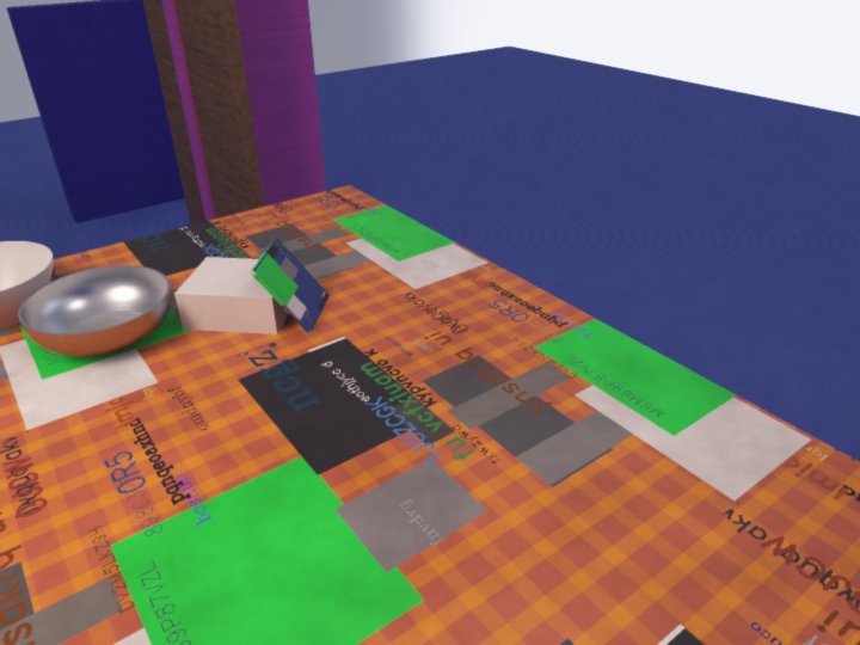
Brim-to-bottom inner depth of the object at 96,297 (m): 0.038
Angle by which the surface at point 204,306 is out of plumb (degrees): 0
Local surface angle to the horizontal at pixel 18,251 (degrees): 72
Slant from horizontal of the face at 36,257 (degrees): 68
